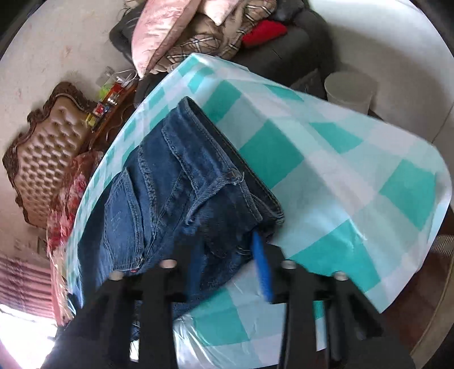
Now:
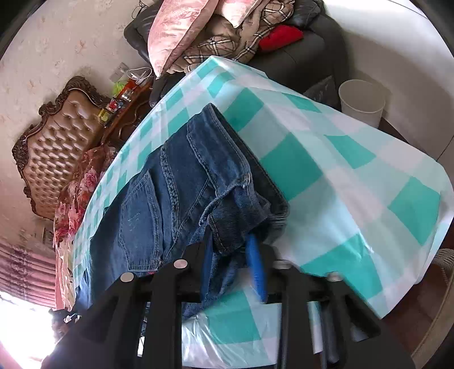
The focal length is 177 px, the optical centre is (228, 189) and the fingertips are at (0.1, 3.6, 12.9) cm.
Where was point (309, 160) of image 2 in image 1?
[291, 146]
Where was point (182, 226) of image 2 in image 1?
[159, 220]
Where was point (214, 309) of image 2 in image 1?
[199, 310]
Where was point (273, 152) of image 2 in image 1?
[252, 141]
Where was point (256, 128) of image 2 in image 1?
[234, 118]
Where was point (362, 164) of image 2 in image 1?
[349, 149]
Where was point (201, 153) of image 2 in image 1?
[174, 145]
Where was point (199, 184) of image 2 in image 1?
[173, 176]
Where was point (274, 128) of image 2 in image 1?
[252, 116]
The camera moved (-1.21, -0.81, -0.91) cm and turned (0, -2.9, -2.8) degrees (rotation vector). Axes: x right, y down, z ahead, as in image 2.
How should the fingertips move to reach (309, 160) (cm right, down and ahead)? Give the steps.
In image 1: (291, 146)
Lens distortion: too large to triangulate
Depth ≈ 14.6 cm
Right of the camera ≈ 7.4 cm
Down from the camera ≈ -2.5 cm
Offset = (right, down, depth) − fingertips = (7.4, -2.5, 14.6) − (0.1, 3.6, 12.9) = (7.3, -6.1, 1.7) cm
Would closing now pinch that exact spot? no
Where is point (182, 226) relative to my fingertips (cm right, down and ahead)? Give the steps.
In image 1: (159, 220)
Lens distortion: too large to triangulate
Depth ≈ 16.5 cm
Right of the camera ≈ -4.5 cm
Down from the camera ≈ 3.6 cm
Offset = (right, down, depth) − fingertips = (-4.5, 3.6, 16.5) − (0.1, 3.6, 12.9) = (-4.6, 0.0, 3.6) cm
Would closing now pinch that exact spot? no
